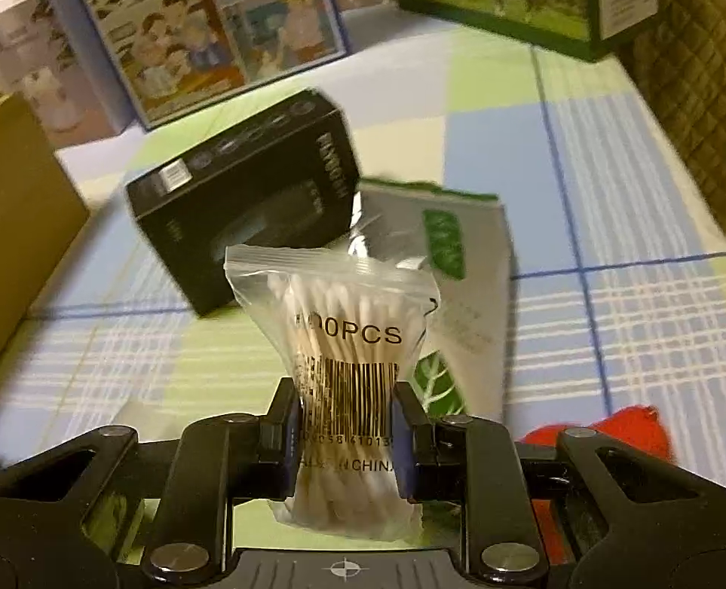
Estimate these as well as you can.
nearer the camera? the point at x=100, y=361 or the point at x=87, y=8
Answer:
The point at x=100, y=361
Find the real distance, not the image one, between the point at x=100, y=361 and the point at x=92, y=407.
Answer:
35 mm
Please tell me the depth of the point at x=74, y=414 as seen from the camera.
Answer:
297 mm
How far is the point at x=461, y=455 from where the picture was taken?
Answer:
93 mm
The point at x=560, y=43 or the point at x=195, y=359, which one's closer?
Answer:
The point at x=195, y=359
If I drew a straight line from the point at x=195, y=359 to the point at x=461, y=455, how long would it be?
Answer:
241 mm
